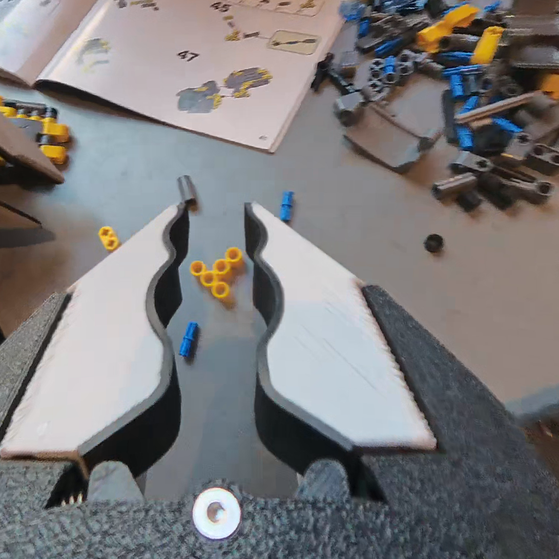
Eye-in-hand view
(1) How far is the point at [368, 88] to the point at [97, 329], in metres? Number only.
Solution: 0.198
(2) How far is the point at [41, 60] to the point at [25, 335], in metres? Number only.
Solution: 0.270
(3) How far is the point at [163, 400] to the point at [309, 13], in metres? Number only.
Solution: 0.264
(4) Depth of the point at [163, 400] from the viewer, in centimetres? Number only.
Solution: 7.0
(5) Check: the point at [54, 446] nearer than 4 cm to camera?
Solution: no
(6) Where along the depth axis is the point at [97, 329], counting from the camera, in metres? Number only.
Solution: 0.080
